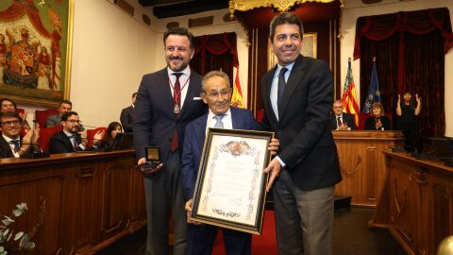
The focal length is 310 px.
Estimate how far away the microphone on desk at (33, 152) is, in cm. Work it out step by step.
Edge pixels: (18, 154), (49, 154)
True span: about 23.1 cm
Apparent span = 49 - 18 = 31 px
Distance from the camera = focal length * true span / apparent span = 310 * 23.1 / 31 = 231.0 cm
